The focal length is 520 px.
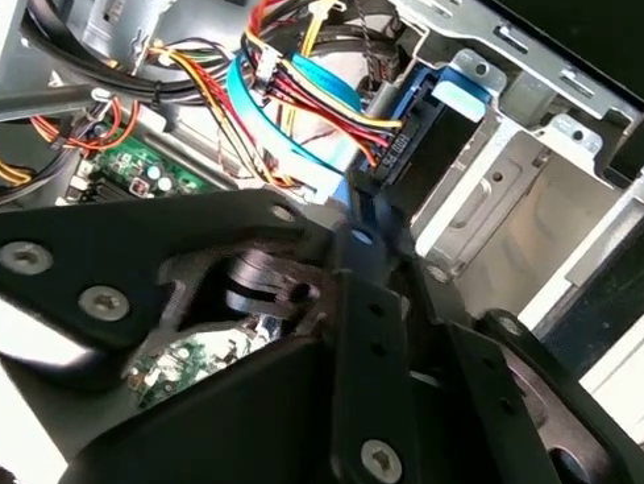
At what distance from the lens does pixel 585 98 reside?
0.468 ft

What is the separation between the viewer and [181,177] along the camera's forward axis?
1.095 ft

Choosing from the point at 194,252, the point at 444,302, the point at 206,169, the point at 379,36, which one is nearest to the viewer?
the point at 194,252

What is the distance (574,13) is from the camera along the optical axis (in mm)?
131

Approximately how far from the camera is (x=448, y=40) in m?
0.158

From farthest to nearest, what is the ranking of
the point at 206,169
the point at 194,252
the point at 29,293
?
the point at 206,169
the point at 194,252
the point at 29,293

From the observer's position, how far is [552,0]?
0.131 metres

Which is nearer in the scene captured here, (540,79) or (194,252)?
(194,252)

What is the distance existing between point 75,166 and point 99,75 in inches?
4.37

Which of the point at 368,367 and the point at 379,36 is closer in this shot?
the point at 368,367

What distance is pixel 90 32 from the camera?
10.59 inches

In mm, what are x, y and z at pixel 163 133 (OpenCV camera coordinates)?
(-101, -69, 336)

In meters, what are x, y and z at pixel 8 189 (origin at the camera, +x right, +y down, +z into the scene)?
(-0.199, -0.033, 0.335)

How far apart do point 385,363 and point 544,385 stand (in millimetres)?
45

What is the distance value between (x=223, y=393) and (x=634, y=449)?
0.077m

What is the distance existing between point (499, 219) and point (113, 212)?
0.903 feet

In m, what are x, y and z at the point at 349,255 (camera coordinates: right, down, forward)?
(0.006, 0.003, 0.114)

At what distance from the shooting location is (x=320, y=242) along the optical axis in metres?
0.119

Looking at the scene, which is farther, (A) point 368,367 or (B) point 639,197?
(B) point 639,197

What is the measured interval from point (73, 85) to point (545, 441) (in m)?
0.290

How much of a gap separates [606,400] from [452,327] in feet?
1.054

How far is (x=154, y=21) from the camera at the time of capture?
0.262 m

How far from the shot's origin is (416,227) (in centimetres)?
17.9
